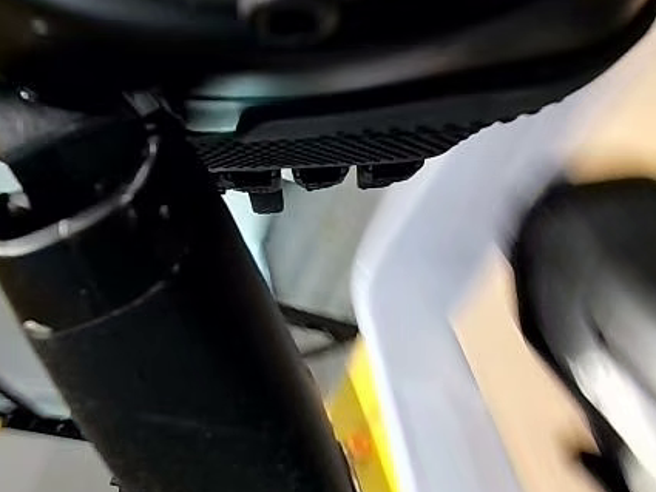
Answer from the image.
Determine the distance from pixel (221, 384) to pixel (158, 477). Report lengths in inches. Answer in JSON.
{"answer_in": 0.7}
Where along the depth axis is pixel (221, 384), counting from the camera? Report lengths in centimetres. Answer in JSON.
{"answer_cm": 6.2}
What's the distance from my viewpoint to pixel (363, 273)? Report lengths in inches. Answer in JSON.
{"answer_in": 17.5}
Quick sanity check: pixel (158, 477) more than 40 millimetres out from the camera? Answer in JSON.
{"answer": true}
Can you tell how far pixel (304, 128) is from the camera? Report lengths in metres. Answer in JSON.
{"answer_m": 0.066}
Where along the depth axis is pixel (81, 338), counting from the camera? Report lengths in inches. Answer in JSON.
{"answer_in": 2.2}
